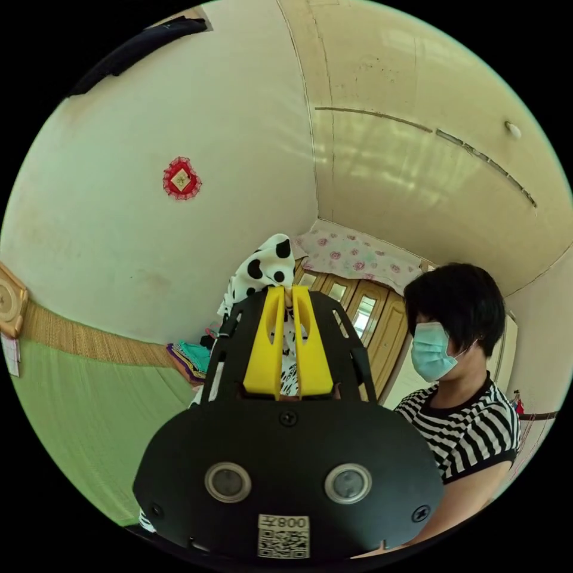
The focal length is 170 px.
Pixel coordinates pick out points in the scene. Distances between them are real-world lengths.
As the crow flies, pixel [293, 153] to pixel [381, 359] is 247 centimeters.
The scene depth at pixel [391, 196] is 160 centimeters.
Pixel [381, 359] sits 157 centimeters from the camera.
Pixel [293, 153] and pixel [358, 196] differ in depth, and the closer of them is pixel [293, 153].
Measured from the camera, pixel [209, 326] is 149 centimeters away.
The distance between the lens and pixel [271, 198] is 161 centimeters.
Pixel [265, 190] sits 148 centimeters from the camera.
